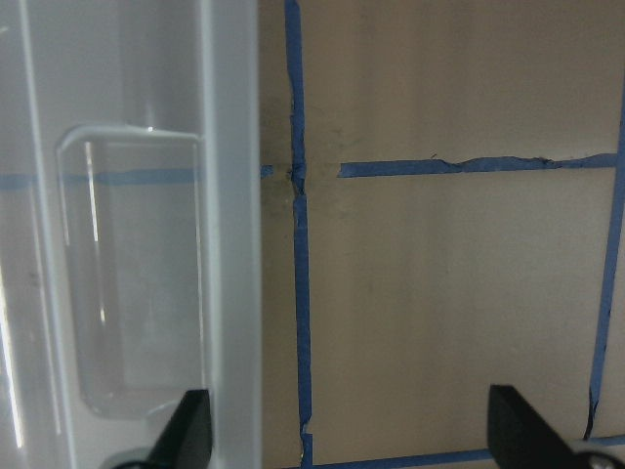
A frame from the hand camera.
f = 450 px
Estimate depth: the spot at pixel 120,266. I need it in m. 0.316 m
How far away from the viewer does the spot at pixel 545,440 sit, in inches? 4.4 in
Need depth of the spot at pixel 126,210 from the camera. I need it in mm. 308 mm
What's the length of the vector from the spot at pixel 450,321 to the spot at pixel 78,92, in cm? 30.9 cm
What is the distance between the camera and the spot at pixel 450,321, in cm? 35.1 cm
